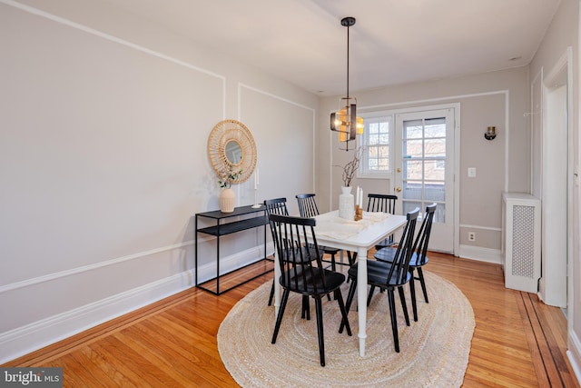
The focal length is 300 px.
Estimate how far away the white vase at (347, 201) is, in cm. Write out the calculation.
Edges: (346, 186), (346, 220)
Physical size ≈ 31.5 cm
Size in the image = 220 − 186 = 34 px
Depth = focal length × physical size / size in the image = 300 × 31.5 / 34 = 277.9 cm
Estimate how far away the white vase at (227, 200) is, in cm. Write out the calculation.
Edges: (227, 187), (227, 213)
Physical size ≈ 27.0 cm
Size in the image = 213 − 187 = 26 px
Depth = focal length × physical size / size in the image = 300 × 27.0 / 26 = 311.5 cm
